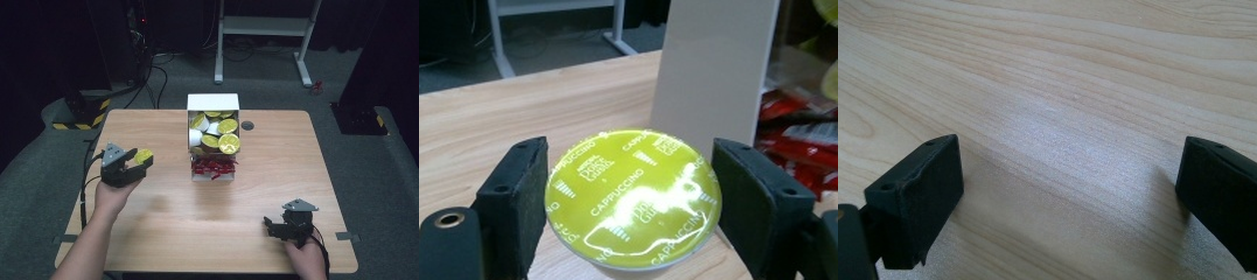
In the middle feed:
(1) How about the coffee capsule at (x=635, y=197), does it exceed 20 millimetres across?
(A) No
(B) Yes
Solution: B
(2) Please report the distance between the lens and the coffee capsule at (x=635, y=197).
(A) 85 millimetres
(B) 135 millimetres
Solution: A
